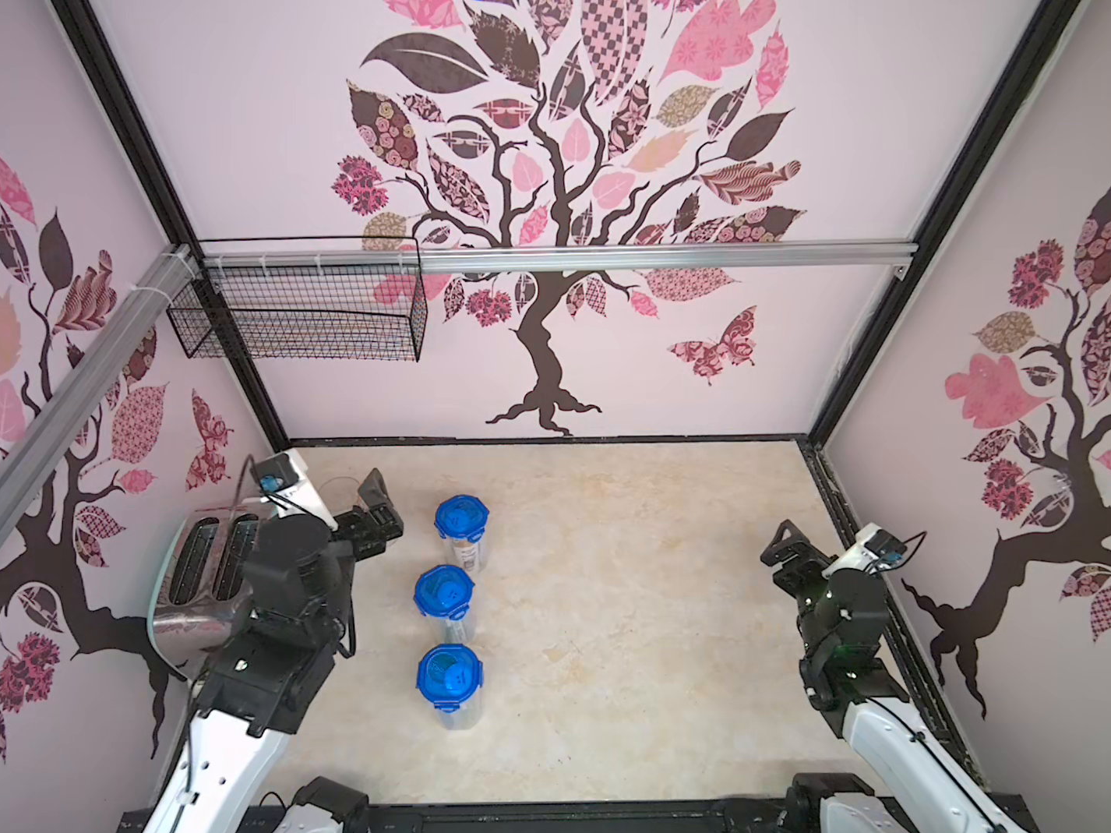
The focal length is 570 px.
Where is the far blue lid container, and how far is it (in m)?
(463, 520), 0.922 m
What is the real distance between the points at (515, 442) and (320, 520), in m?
0.789
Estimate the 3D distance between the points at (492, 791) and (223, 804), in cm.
46.4
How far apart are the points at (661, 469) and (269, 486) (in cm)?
84.8
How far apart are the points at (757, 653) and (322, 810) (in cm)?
67.9
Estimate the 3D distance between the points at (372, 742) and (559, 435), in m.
0.729
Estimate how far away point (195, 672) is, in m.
0.965
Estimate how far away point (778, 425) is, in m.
1.312
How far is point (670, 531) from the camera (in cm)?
109.1
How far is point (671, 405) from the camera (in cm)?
123.0
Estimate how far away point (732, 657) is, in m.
0.928
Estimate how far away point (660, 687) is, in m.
0.897
